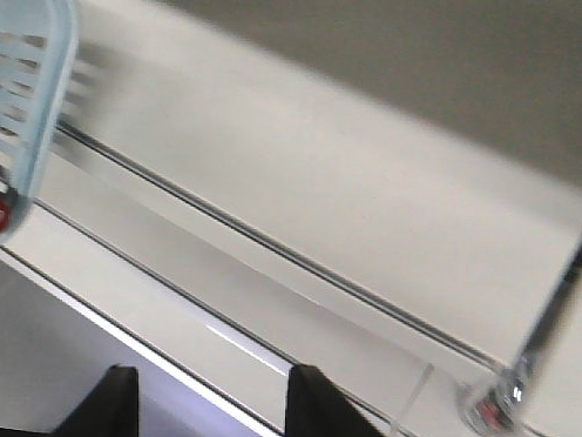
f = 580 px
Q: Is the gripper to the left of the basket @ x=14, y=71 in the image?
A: Nope.
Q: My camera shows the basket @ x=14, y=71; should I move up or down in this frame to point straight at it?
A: Up.
